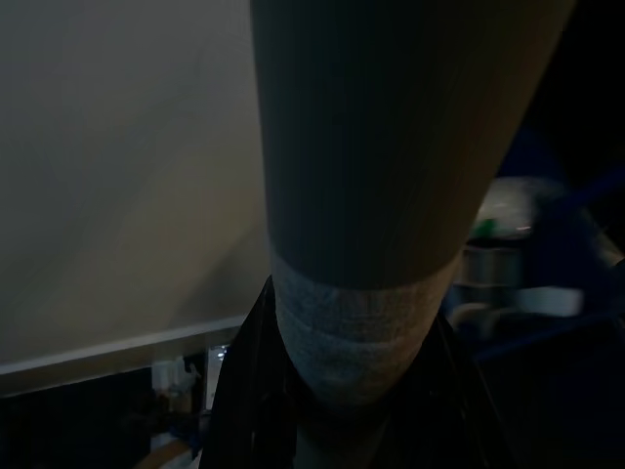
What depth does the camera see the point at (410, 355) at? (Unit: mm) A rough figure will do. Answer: 65
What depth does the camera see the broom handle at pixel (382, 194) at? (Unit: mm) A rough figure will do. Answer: 48
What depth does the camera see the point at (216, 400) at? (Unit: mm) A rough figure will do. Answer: 64
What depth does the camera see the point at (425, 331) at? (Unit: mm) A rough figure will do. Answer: 64
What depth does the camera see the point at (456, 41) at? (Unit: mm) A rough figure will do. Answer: 39
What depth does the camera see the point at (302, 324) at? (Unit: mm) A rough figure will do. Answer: 59
